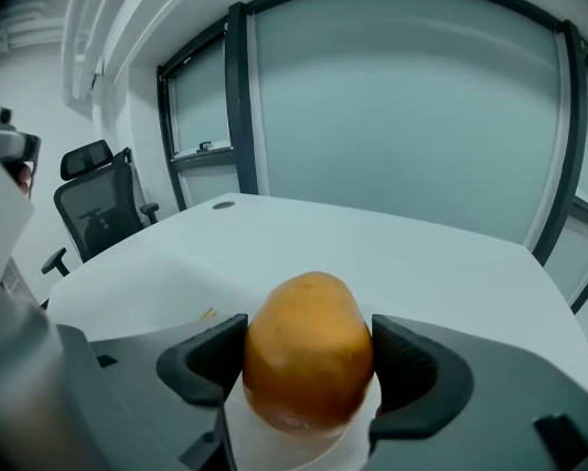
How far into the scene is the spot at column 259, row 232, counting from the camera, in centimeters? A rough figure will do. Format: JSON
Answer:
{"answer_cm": 34}
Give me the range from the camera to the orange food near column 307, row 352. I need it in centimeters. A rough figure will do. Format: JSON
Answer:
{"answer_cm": 6}
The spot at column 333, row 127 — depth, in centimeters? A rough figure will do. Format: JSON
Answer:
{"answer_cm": 70}
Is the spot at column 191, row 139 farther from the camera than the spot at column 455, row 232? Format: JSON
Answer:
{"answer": true}
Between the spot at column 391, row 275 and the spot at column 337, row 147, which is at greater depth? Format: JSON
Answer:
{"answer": "spot at column 337, row 147"}
